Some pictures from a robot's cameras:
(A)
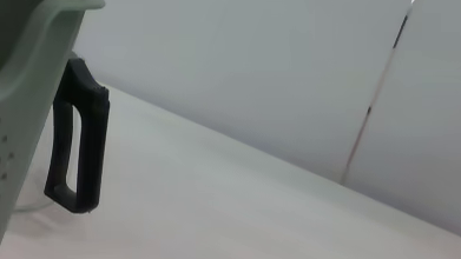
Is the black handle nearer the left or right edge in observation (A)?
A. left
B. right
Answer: A. left
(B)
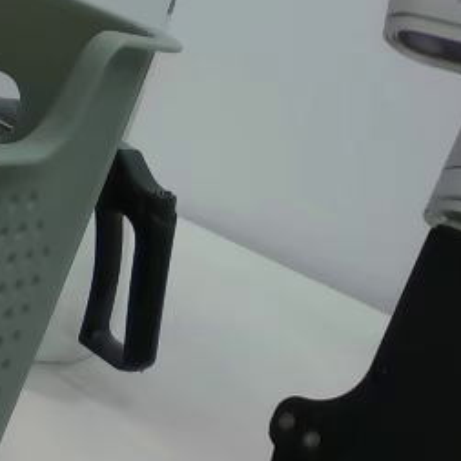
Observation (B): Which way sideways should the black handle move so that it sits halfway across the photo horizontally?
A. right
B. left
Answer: A. right
